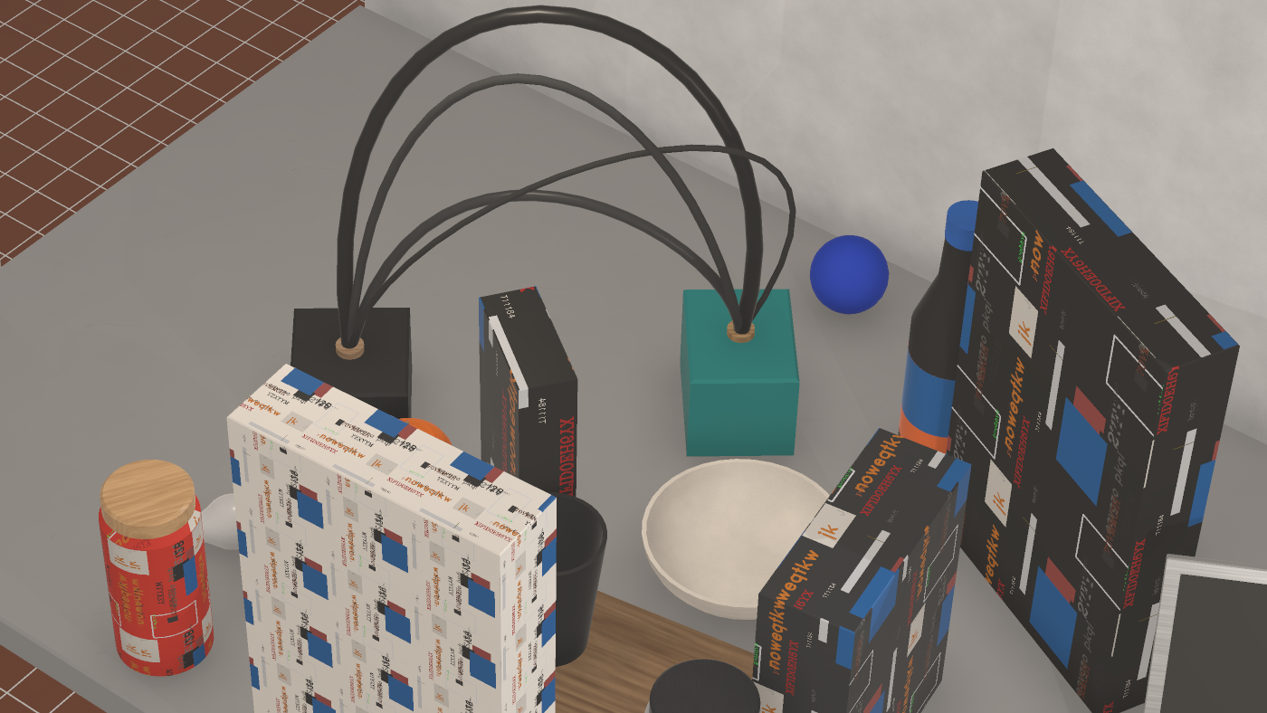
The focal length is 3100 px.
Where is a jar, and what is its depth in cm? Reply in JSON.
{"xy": [156, 567], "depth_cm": 189.8}
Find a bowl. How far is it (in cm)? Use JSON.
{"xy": [727, 531], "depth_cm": 207.2}
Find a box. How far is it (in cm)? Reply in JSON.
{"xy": [866, 588], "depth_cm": 177.4}
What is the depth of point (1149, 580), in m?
1.89
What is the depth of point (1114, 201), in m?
2.14
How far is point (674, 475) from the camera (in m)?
2.12
